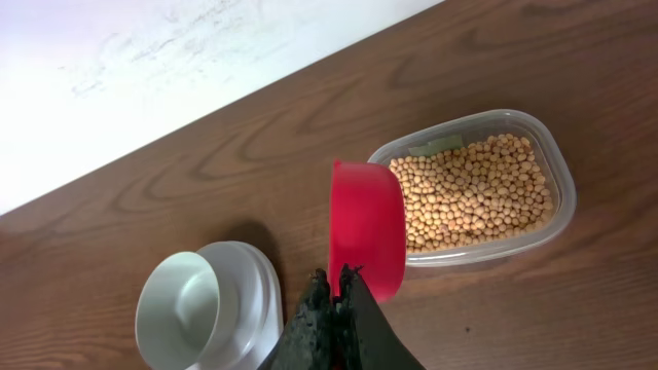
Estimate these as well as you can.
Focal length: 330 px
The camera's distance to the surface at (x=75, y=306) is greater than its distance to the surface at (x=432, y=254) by 27.9cm.
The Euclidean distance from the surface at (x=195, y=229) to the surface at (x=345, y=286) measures 45.4cm.
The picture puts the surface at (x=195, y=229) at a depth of 48.9cm.
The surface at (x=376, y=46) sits 45.9cm from the camera.
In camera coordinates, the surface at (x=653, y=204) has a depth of 27.4cm.
